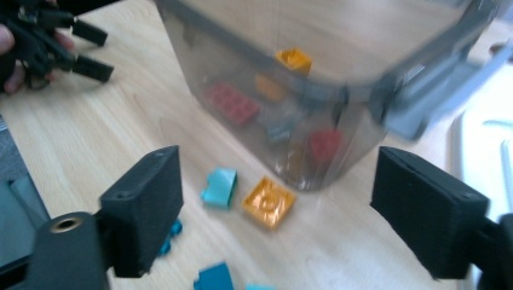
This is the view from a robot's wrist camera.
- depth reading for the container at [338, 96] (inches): 4.4
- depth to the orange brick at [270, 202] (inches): 8.3
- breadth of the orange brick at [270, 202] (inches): 1.3
